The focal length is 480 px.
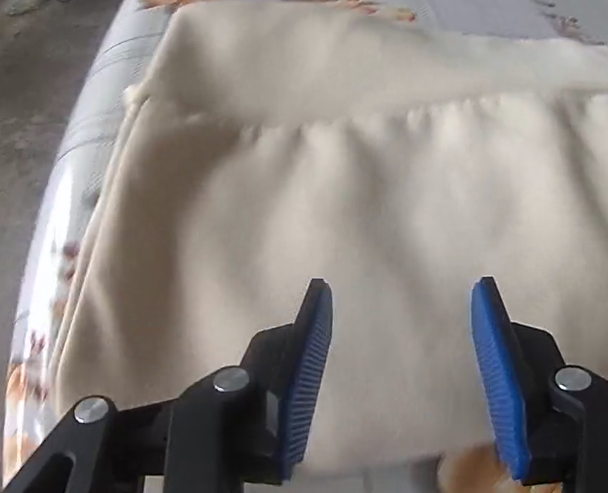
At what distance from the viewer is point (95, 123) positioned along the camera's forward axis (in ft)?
0.834

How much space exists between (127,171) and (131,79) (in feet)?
0.375

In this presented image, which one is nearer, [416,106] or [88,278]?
[88,278]

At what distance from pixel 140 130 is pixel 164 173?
24 mm

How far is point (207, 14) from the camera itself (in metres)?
0.245

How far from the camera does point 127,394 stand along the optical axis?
0.506 feet

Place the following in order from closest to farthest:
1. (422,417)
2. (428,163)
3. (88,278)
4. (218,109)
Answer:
(422,417)
(88,278)
(428,163)
(218,109)

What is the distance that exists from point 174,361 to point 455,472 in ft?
0.359

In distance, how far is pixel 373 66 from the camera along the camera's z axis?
0.223m

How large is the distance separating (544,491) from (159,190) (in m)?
0.195

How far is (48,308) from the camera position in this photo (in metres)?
0.195

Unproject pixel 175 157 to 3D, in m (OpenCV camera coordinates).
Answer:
(-0.056, -0.036, 0.197)

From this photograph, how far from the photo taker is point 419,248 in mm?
178

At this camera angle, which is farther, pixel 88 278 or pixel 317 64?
pixel 317 64

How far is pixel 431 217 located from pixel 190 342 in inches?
4.07

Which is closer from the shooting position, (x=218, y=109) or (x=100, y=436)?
(x=100, y=436)

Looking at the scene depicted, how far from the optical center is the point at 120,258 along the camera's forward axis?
0.174 meters

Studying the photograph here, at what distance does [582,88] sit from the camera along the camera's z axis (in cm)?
22.2

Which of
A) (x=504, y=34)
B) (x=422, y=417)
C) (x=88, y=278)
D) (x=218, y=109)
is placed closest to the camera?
(x=422, y=417)

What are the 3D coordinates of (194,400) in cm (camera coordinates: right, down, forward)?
(-2.0, 2.7, 8.0)

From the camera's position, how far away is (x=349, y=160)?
0.198m

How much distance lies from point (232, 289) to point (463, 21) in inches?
10.74

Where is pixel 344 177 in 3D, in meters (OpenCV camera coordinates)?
(0.017, -0.028, 0.195)
